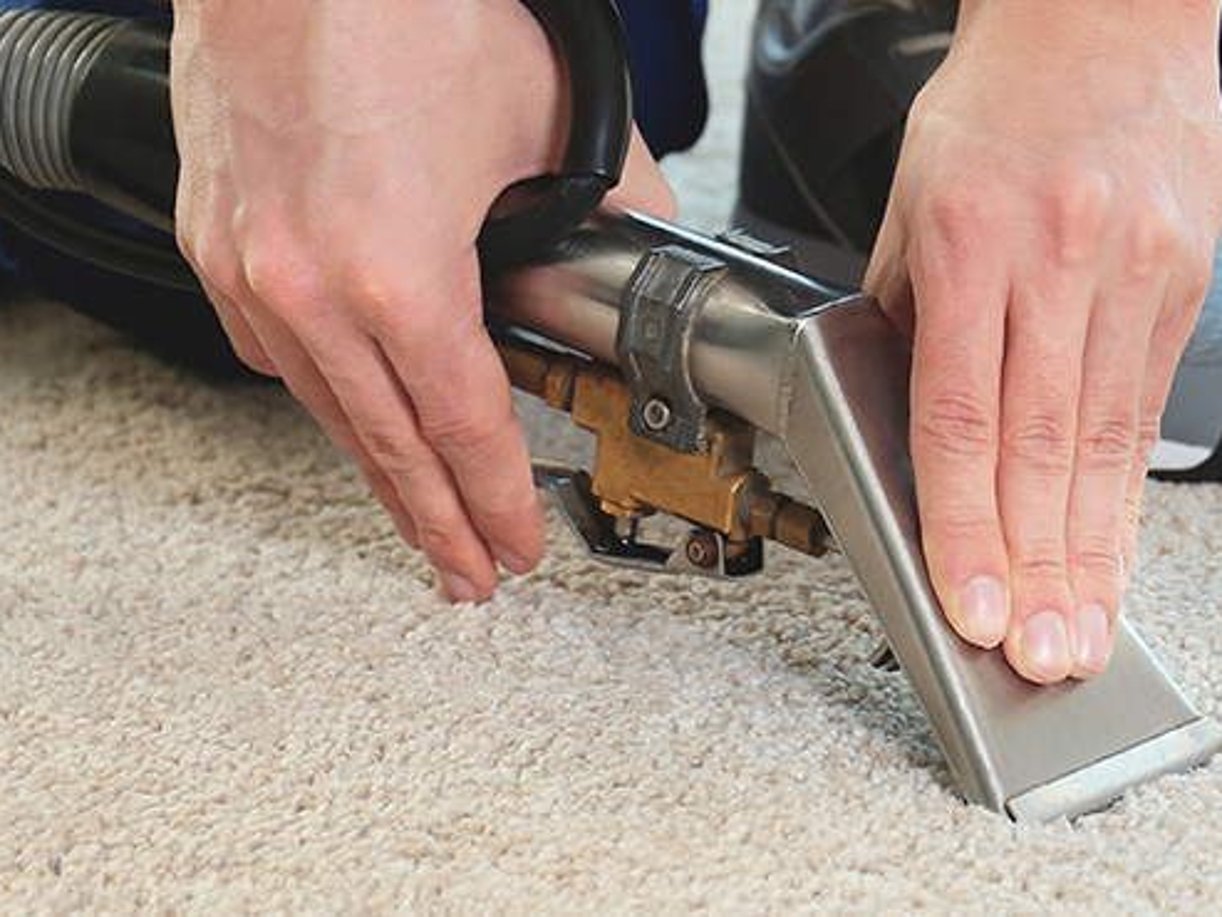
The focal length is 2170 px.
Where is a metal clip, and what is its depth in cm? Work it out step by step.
Pixel: (623, 541)
Opposite edges: (536, 484), (759, 571)
Span in the image = √((759 - 536)² + (571 - 484)²) = 239 px
True span ≈ 6.2 cm
Distance = focal length · true span / span in the image = 2170 · 6.2 / 239 = 56.3 cm
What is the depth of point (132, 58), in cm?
59.3
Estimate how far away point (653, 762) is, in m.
0.508
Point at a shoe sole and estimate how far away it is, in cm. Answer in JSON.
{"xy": [1171, 459], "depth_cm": 63.2}
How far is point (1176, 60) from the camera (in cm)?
51.3
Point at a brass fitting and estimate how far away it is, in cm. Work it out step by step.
Pixel: (658, 464)
Opposite edges: (494, 343), (824, 551)
Span in the image = √((824 - 494)² + (551 - 343)²) = 390 px
True span ≈ 9.7 cm
Distance = focal length · true span / span in the image = 2170 · 9.7 / 390 = 54.0 cm
